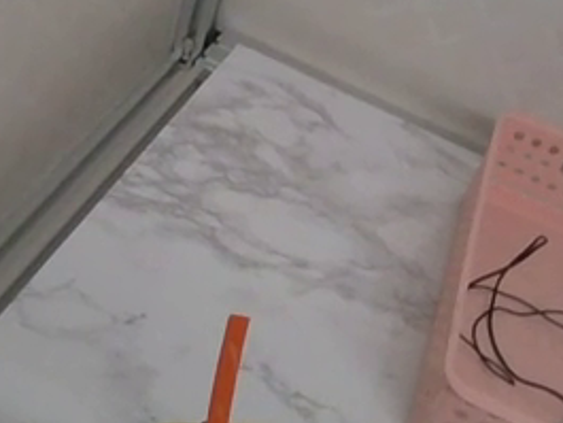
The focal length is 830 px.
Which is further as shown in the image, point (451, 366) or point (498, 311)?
point (498, 311)

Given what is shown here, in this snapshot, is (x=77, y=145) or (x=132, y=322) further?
(x=77, y=145)

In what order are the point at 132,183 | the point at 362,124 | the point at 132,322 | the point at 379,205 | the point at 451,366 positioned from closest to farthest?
the point at 451,366
the point at 132,322
the point at 132,183
the point at 379,205
the point at 362,124

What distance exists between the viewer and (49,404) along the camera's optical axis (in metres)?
0.48

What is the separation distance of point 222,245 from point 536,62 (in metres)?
0.33

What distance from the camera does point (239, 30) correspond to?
82.6 cm

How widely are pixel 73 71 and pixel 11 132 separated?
0.271 feet

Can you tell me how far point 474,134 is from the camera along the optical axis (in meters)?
0.79

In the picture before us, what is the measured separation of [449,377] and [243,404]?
130 mm

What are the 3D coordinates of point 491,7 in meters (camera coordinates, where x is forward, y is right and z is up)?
(0.720, 0.176, 0.172)

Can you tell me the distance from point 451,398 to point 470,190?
241 millimetres

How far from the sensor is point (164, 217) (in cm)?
60.9

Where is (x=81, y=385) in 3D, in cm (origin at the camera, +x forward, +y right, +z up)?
(49.7, -12.2, -10.6)

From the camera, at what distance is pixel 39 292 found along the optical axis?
533 millimetres

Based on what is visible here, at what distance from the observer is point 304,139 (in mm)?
717

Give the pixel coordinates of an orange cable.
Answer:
[222,390]

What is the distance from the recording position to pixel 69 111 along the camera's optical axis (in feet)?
2.08

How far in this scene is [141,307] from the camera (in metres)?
0.55
